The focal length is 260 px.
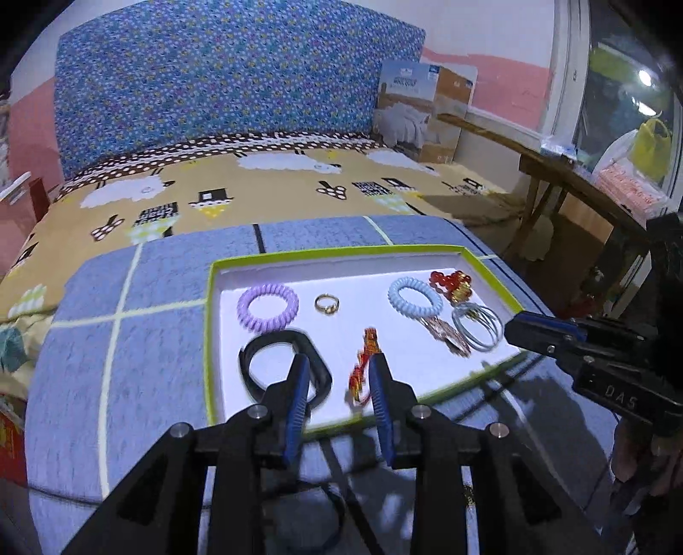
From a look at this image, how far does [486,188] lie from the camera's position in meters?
0.949

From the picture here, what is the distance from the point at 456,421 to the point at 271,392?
0.143 metres

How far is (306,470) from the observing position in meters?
0.128

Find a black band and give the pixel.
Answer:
(285, 370)

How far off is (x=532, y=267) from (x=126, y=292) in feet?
4.194

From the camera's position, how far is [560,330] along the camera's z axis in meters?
0.117

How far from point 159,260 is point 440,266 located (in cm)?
32.8

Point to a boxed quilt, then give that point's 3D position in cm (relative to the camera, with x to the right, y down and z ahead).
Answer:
[421, 111], at (38.4, -83.9, 95.5)

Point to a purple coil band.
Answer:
(268,308)

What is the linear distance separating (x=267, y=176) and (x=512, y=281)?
64.9 centimetres

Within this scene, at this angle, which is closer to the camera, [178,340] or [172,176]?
[178,340]

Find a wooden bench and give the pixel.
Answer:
(576, 179)

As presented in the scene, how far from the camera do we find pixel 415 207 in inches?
24.49

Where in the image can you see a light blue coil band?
(415, 298)

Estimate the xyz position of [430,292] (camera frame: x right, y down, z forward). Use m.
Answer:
(0.094, -0.001, 0.254)

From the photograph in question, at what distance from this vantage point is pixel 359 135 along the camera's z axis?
127.9 cm

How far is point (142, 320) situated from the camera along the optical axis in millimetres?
185

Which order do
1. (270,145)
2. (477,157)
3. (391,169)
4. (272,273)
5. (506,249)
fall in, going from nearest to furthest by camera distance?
(272,273) < (506,249) < (391,169) < (270,145) < (477,157)

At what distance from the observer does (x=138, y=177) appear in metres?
0.624

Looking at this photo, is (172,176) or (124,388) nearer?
(124,388)

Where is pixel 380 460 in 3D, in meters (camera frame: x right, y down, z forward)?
(0.026, 0.103, 0.138)

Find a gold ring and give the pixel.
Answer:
(327, 303)

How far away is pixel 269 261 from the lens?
0.743 ft
